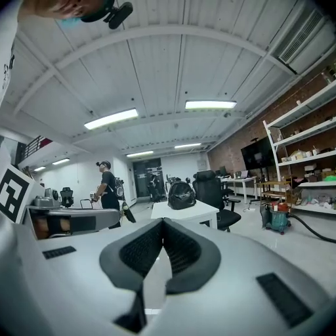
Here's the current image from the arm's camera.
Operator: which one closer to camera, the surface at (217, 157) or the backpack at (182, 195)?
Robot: the backpack at (182, 195)
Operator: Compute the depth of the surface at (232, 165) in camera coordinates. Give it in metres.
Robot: 3.98 m
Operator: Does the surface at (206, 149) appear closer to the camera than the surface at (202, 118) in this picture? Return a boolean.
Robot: false
